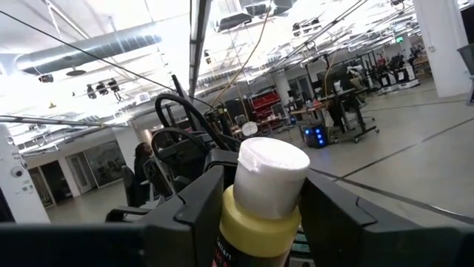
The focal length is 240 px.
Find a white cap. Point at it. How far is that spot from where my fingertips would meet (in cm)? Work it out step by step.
Where the fingertips would meet: pixel (260, 176), depth ≈ 10.9 cm
White cap: pixel (274, 162), depth ≈ 8.5 cm
Ahead = object depth - fingertip depth = 8.5 - 10.9 = -2.4 cm
Right of the fingertips ≈ 0.3 cm
Down from the fingertips ≈ -0.9 cm
Straight-line distance = sqrt(ahead^2 + right^2 + down^2) = sqrt((-2.4)^2 + 0.3^2 + (-0.9)^2) = 2.6 cm
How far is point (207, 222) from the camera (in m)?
0.073
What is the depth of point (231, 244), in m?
0.090
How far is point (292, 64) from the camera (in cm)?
576.9
